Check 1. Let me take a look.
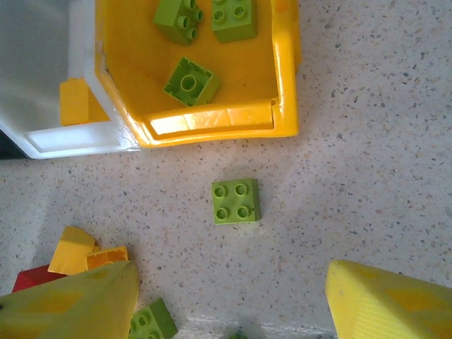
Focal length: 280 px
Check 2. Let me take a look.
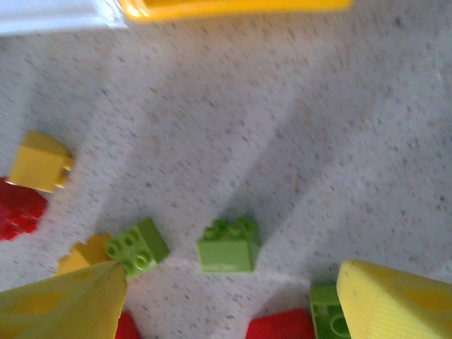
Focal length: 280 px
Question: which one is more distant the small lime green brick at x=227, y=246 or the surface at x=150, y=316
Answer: surface at x=150, y=316

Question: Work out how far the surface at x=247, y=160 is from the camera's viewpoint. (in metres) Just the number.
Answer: 0.179

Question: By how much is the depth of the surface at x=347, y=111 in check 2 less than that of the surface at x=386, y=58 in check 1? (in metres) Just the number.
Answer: 0.032

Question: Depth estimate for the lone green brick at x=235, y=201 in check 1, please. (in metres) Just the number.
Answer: 0.201

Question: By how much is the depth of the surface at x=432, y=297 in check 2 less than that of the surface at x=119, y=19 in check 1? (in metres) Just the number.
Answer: 0.116

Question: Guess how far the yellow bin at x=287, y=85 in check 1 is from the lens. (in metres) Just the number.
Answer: 0.156

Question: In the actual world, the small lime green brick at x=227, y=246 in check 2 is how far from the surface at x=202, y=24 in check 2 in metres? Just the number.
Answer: 0.138

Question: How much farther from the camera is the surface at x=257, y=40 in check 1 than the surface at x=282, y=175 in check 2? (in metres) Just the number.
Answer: 0.045

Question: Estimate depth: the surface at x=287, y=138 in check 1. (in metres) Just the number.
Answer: 0.210

